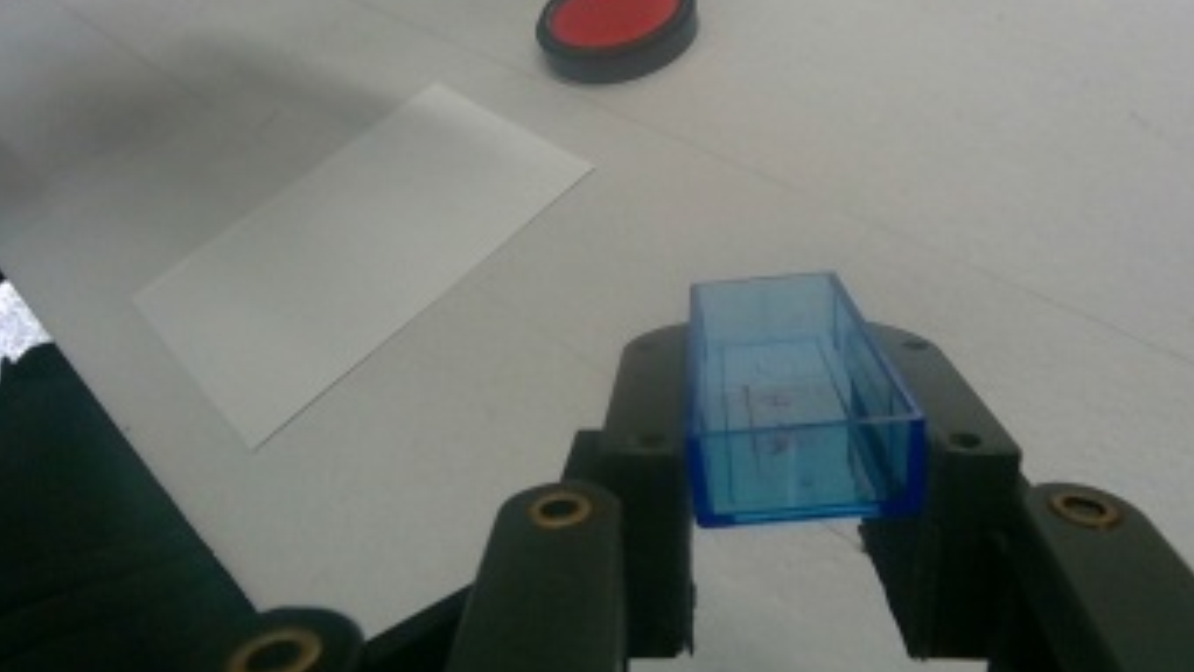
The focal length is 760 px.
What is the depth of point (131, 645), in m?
0.20
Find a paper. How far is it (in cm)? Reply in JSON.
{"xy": [278, 306], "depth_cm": 26.5}
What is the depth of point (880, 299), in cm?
22.5
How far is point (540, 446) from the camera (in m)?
0.21
